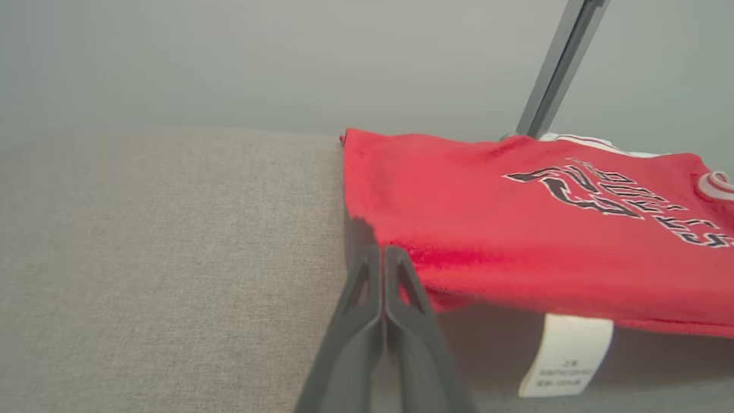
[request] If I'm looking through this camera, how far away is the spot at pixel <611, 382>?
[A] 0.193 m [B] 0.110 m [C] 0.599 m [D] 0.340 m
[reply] A
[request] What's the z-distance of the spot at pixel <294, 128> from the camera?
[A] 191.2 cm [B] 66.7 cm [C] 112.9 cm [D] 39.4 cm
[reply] B
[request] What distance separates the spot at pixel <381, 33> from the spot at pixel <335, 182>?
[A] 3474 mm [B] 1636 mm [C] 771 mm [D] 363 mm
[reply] D
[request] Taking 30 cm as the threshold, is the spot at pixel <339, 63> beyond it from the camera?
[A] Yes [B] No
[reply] A
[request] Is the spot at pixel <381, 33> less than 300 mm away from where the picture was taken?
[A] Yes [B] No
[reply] B
